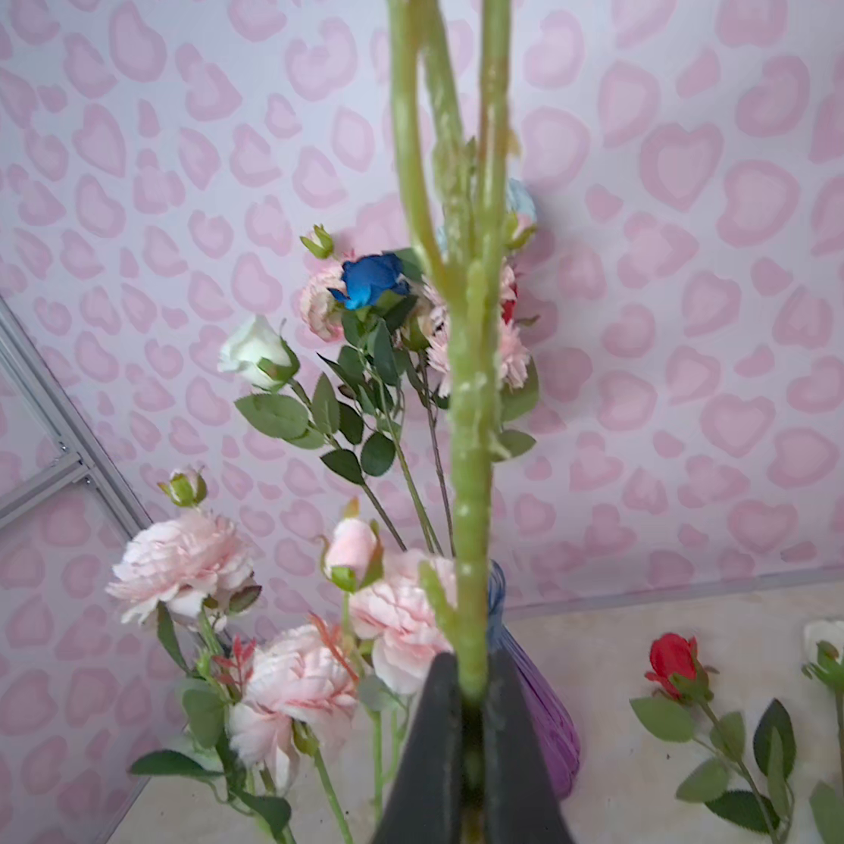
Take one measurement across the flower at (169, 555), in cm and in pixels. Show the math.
Physical span ≈ 5.4 cm
Opposite edges: (152, 525), (200, 608)
Apparent span = √((200 - 152)² + (608 - 525)²) = 96 px
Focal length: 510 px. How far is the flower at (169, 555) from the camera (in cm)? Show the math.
Depth = focal length · physical span / apparent span = 510 · 5.4 / 96 = 28.7 cm
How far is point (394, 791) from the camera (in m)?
0.06
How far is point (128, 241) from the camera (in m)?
0.66
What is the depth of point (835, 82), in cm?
42.6
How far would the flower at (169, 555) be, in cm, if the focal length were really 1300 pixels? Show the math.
Depth = focal length · physical span / apparent span = 1300 · 5.4 / 96 = 73.1 cm
